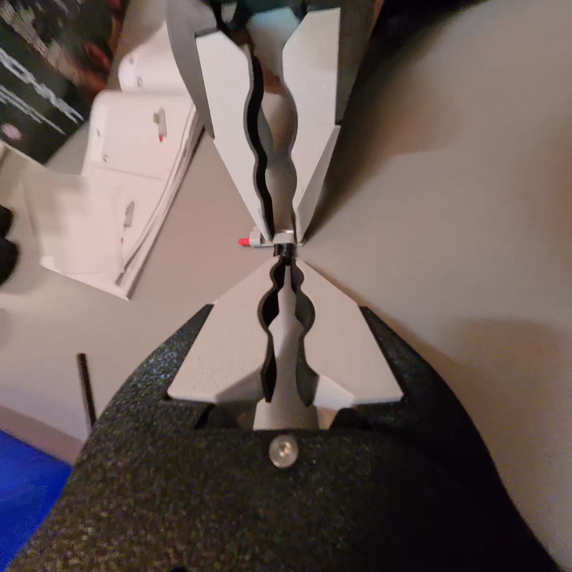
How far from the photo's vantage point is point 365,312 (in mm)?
94

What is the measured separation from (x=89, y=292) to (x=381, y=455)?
0.805 feet

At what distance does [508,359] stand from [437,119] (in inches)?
5.78

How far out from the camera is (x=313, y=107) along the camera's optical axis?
0.376 ft

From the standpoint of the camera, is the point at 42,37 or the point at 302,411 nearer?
the point at 302,411

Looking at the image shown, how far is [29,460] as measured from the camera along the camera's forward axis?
0.161 meters

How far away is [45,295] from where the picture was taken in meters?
0.221

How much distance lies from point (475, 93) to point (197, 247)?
0.210 metres

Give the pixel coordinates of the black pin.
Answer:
(285, 251)

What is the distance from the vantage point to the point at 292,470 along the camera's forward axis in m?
0.047

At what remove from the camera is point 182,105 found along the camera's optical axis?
0.209m

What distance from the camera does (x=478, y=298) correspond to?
0.402ft

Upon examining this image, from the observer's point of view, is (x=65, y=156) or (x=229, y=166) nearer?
(x=229, y=166)

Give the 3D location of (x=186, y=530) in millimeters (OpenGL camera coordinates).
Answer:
(-17, -41, -40)

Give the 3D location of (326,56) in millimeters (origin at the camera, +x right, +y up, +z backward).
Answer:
(18, 101, -105)

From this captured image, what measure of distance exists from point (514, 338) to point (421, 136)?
0.128m

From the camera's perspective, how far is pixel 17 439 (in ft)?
0.607

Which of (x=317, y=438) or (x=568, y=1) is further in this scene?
(x=568, y=1)
